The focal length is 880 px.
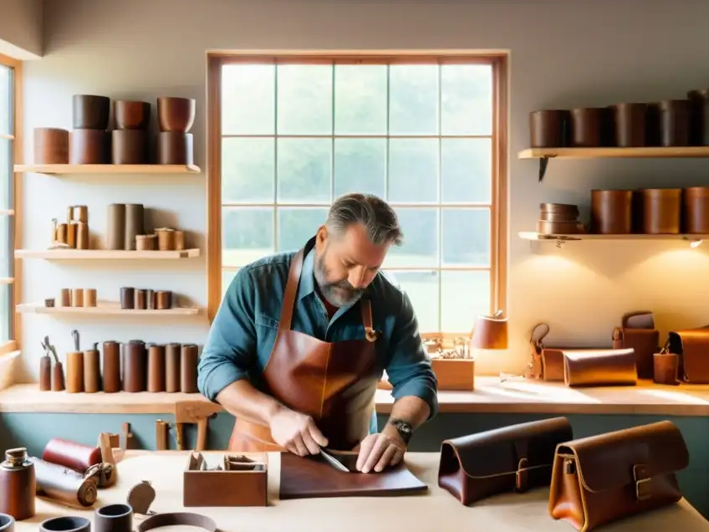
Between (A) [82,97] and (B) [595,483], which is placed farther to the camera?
(A) [82,97]

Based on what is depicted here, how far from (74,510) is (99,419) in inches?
79.3

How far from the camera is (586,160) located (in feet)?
15.5

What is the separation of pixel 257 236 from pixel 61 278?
1.08 metres

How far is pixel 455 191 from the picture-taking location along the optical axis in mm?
4866

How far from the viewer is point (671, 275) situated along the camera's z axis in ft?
15.6

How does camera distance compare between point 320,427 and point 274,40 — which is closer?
point 320,427

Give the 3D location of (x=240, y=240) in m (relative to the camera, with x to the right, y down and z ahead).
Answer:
(-0.63, -0.14, 4.85)

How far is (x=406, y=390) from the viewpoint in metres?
3.06

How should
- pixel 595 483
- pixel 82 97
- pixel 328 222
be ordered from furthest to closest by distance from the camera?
pixel 82 97
pixel 328 222
pixel 595 483

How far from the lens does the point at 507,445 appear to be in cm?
249

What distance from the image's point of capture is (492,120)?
4.84 meters

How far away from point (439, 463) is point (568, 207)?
2136 mm

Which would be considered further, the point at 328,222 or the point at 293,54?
the point at 293,54

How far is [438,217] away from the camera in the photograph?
4864 millimetres

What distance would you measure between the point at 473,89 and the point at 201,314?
6.33 feet

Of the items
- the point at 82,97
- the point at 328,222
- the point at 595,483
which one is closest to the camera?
the point at 595,483

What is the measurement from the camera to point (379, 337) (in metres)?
3.12

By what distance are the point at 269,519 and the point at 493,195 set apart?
296cm

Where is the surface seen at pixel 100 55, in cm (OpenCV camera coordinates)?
(-135, -112, 471)

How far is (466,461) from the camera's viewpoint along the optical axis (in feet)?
7.81

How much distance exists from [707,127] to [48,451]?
11.5ft

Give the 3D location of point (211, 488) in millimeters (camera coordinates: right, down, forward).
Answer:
(-383, 596, 2339)
